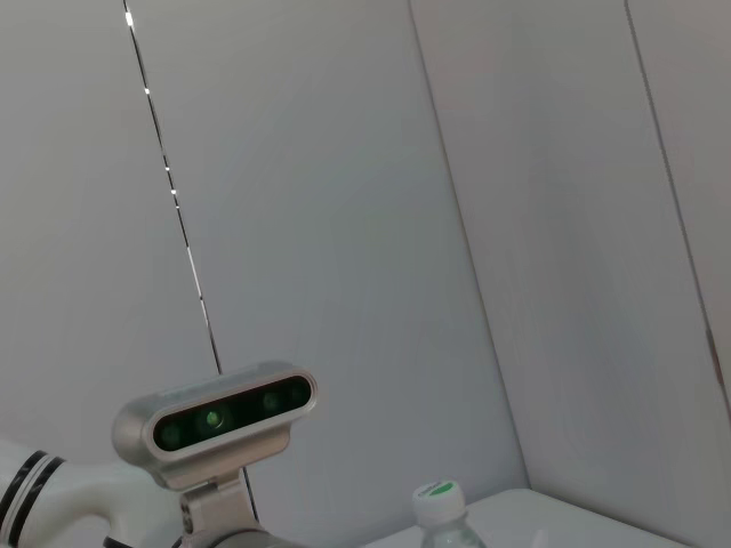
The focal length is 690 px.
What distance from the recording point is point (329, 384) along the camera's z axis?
887 millimetres

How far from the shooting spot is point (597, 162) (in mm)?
663

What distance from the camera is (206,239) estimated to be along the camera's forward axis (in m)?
0.847

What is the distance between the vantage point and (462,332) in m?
0.951

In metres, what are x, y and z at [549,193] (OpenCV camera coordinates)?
(0.191, -0.088, 0.749)

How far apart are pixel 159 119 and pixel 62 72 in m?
0.115

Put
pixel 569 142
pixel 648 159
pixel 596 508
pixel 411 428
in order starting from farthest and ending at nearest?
pixel 411 428
pixel 596 508
pixel 569 142
pixel 648 159

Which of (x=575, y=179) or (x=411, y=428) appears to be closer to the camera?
(x=575, y=179)

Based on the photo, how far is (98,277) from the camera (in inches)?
31.73

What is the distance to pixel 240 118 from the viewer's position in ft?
2.849

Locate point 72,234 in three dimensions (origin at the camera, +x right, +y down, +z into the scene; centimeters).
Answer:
(-34.4, -4.7, 79.9)

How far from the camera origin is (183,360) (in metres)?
0.831

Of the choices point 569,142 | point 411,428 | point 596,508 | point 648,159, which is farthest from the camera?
point 411,428

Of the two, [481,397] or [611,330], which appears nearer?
[611,330]

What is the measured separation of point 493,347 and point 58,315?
553 millimetres

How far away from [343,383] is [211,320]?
0.186 meters

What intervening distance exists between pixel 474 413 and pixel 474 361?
0.071 metres

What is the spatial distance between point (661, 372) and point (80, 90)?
69.9cm

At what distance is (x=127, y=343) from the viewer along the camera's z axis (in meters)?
0.812

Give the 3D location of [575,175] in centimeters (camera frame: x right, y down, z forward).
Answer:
(20.3, -10.1, 70.0)

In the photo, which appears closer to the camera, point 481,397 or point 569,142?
point 569,142

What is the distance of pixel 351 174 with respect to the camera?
0.914m

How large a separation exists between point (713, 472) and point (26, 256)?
0.735 meters
